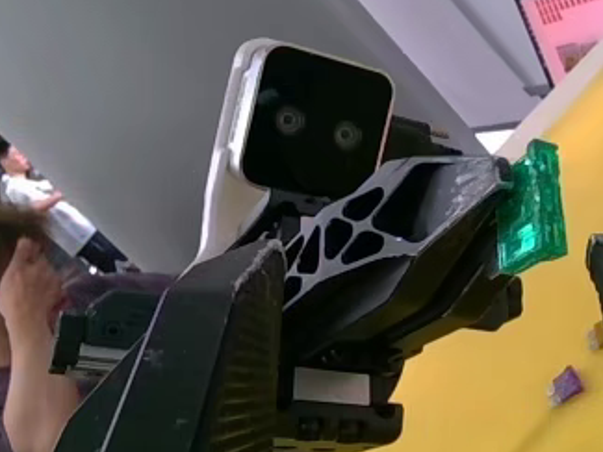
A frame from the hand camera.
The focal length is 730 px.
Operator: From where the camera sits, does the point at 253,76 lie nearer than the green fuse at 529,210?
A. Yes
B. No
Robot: B.
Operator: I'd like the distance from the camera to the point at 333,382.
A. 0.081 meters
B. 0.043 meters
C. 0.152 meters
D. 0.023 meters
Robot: C.
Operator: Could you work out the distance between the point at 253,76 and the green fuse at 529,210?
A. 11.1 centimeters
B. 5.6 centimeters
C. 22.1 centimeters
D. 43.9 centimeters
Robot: A.
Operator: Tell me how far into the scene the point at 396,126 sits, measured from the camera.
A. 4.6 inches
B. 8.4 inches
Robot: B.
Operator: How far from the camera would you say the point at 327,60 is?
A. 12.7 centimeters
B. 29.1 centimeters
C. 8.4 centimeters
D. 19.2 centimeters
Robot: D.
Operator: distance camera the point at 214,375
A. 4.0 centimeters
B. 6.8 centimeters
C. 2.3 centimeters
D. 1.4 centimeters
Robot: B.
